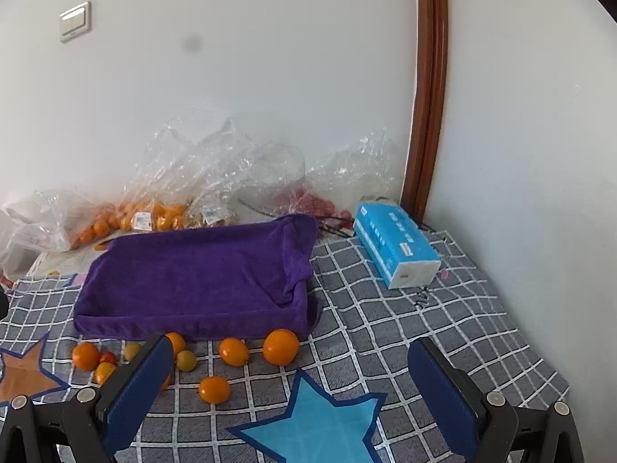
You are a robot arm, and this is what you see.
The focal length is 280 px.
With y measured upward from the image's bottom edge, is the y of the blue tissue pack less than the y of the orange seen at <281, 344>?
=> No
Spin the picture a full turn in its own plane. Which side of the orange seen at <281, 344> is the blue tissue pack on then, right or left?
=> Right
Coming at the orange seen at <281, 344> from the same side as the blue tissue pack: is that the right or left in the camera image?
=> Right
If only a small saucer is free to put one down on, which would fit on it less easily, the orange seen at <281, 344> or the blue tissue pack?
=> The blue tissue pack
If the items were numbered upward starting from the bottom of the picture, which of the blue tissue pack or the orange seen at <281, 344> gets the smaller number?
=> The orange
